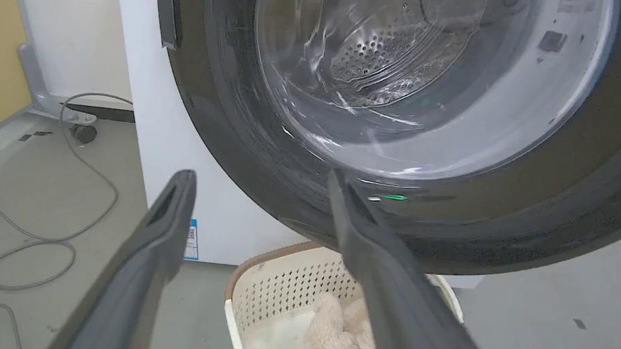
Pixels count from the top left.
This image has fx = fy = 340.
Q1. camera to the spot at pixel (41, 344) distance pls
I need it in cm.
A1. The spot at pixel (41, 344) sits about 48.2 centimetres away.

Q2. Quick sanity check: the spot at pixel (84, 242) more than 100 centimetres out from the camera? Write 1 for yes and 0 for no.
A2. 0

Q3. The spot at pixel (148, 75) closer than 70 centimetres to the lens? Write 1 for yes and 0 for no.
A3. 1

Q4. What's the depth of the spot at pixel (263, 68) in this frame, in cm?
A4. Somewhere near 40.6 centimetres.

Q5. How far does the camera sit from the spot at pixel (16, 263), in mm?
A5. About 578 millimetres from the camera.

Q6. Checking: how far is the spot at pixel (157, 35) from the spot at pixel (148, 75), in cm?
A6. ~5.5 centimetres

